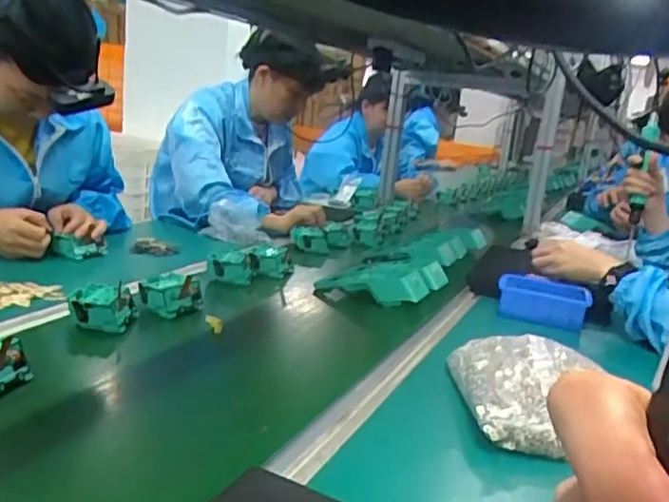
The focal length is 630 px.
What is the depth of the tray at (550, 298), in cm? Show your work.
Endpoints: (498, 283), (592, 305)
Actual size ≈ 16.5 cm
Apparent size = √((592 - 498)² + (305 - 283)²) = 97 px
Depth = focal length · actual size / apparent size = 630 · 16.5 / 97 = 107.2 cm
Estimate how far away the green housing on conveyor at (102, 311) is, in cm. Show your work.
Endpoints: (69, 308), (137, 308)
Actual size ≈ 9.3 cm
Apparent size = 137 - 69 = 68 px
Depth = focal length · actual size / apparent size = 630 · 9.3 / 68 = 86.2 cm
